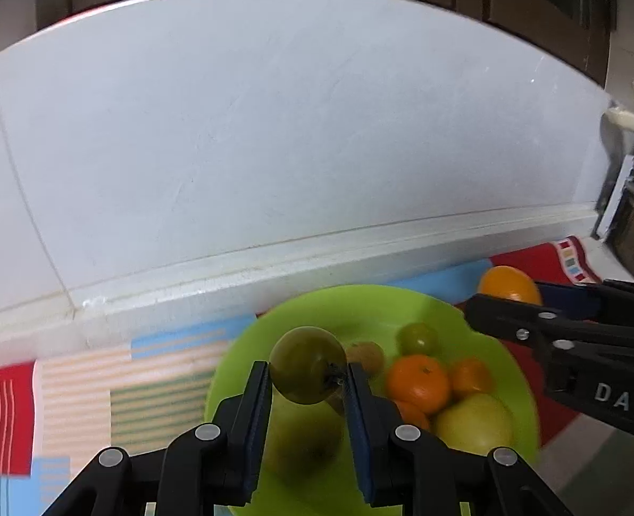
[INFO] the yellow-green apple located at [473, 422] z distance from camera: 14.2 centimetres
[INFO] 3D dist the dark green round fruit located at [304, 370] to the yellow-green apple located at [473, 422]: 10.5 centimetres
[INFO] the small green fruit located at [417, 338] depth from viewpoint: 21.7 centimetres
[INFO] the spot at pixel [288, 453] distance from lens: 13.7 centimetres
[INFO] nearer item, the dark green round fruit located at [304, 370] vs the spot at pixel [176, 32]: the dark green round fruit located at [304, 370]
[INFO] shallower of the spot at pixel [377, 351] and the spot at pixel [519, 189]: the spot at pixel [377, 351]
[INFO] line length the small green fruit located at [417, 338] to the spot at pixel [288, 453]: 12.3 centimetres
